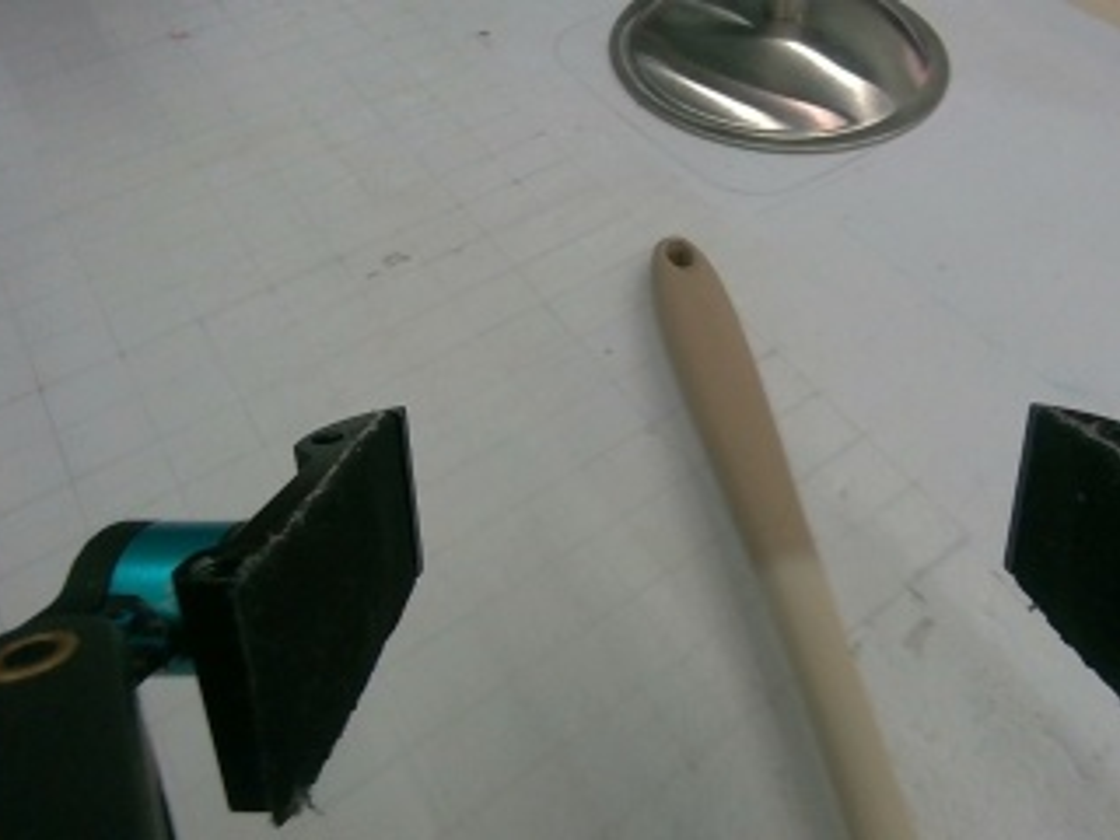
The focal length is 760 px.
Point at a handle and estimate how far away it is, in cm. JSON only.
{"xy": [701, 334], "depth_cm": 23.1}
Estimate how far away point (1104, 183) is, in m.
0.283
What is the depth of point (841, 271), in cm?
25.5
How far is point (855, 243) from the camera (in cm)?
26.3
